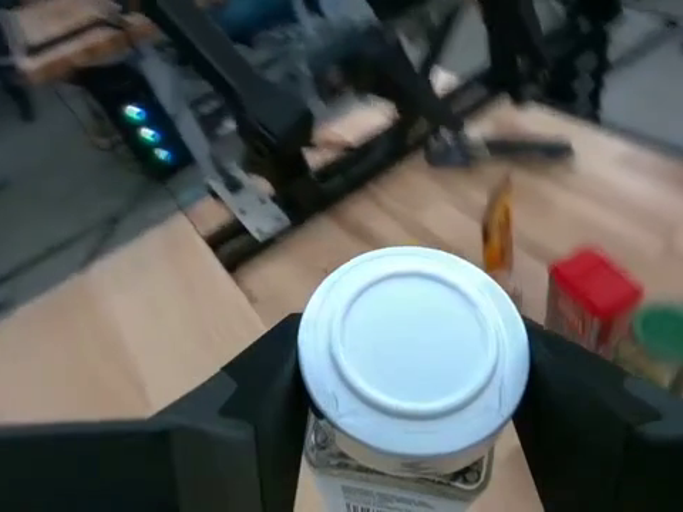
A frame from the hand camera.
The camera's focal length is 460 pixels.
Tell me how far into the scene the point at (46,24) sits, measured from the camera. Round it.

About 1.8 meters

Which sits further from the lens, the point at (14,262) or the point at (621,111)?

The point at (14,262)

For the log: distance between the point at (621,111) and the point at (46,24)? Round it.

About 2.3 meters

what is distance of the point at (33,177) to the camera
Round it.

About 2.9 meters

